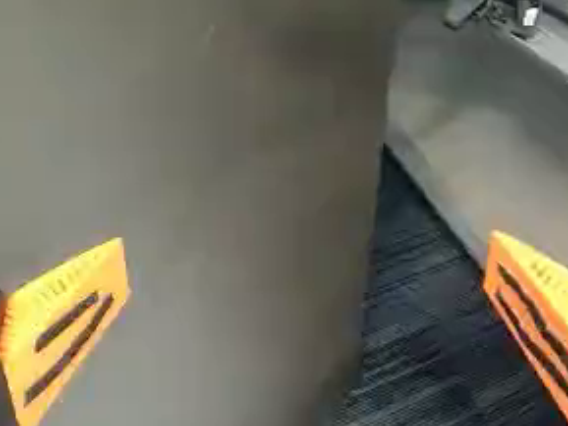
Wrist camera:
depth from camera for the spot at pixel (486, 324)
[inches] Reply in plain English.
Answer: Roughly 43.2 inches from the viewpoint.
I want to know how far the spot at pixel (409, 185) is from the camera. [inches] Reply in plain English.
Answer: Close to 53.5 inches.
So is the spot at pixel (478, 187) further from the camera than 30 inches, would you say? Reply YES or NO.
Answer: YES
Find the depth of the spot at pixel (559, 342). [inches] Reply in plain English.
Answer: Maybe 5.4 inches.
distance camera the spot at pixel (439, 252)
[inches] Reply in plain English.
Answer: Its depth is about 48.1 inches.
What depth would a depth sensor at the camera report for the spot at pixel (555, 167)? [inches] Reply in plain English.
Answer: Approximately 36.6 inches.
